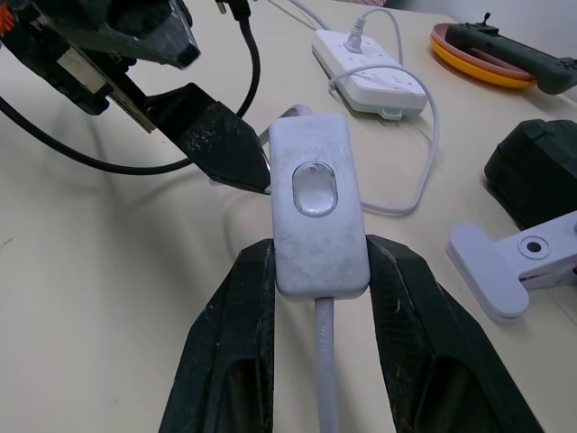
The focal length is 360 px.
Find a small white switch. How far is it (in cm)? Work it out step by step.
Pixel: (315, 212)
Opposite edges: (293, 192), (336, 187)
Size in the image = √((336 - 293)² + (192 - 187)²) = 43 px
Physical size ≈ 1.2 cm
Depth = focal length · physical size / size in the image = 360 · 1.2 / 43 = 10.0 cm
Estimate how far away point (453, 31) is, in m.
0.57
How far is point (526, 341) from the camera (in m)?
0.23
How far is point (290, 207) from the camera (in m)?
0.10
